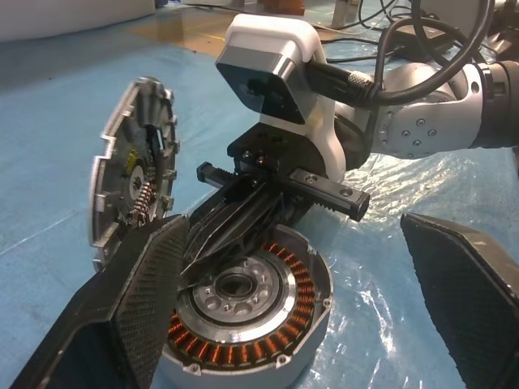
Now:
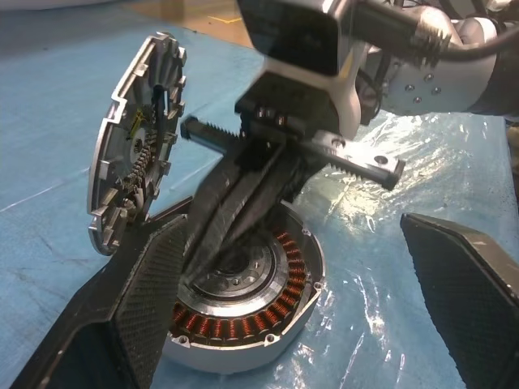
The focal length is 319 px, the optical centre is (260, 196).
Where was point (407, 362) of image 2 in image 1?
[425, 387]
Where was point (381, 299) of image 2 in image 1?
[395, 321]
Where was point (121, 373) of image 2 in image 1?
on the gripper
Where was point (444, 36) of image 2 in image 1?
moved
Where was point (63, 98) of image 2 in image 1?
[69, 127]
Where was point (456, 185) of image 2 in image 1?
[463, 196]
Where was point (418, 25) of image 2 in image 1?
moved
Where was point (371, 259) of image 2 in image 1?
[383, 280]
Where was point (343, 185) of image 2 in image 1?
hidden
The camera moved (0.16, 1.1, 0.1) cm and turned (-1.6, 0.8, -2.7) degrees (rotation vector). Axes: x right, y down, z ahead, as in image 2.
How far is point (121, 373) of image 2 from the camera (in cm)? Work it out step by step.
Same point in image 1: it moves with the camera, so can't triangulate
Depth: about 6.3 cm
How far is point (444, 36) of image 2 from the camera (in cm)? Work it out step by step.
Same point in image 1: it moved, so can't triangulate
Depth: about 11.0 cm
